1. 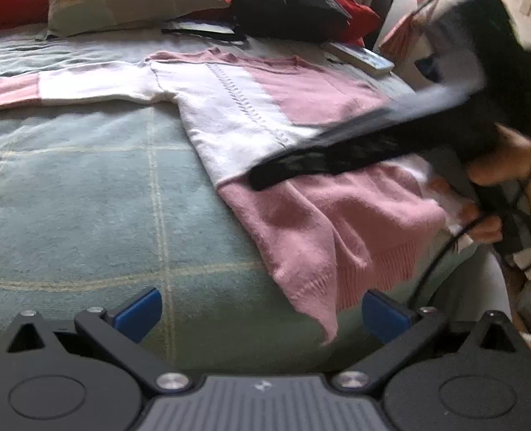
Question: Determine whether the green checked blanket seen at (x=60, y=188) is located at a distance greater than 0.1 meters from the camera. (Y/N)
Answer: Y

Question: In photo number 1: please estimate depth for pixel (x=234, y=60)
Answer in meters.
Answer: around 0.526 meters

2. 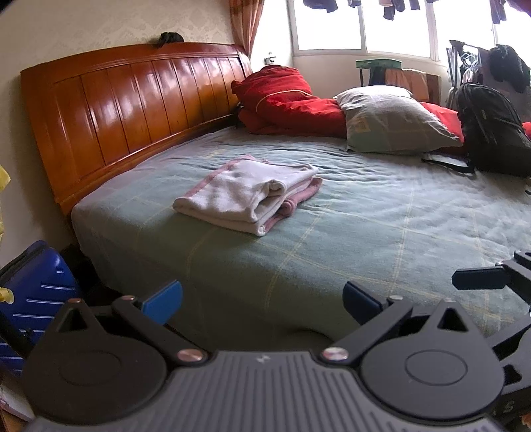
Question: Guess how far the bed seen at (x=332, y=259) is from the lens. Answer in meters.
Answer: around 0.357 meters

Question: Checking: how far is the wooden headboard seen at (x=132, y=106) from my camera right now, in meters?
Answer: around 0.868 meters

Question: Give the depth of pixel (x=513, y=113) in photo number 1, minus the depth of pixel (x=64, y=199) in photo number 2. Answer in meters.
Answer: -0.546 meters

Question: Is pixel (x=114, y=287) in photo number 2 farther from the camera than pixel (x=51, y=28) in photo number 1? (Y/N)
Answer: Y

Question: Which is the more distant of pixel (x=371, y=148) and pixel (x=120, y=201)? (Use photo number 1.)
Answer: pixel (x=120, y=201)

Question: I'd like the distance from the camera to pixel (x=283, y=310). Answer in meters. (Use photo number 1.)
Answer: around 0.236 meters

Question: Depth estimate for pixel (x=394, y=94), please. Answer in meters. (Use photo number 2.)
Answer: around 0.869 meters

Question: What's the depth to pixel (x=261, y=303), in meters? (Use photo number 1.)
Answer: around 0.229 meters

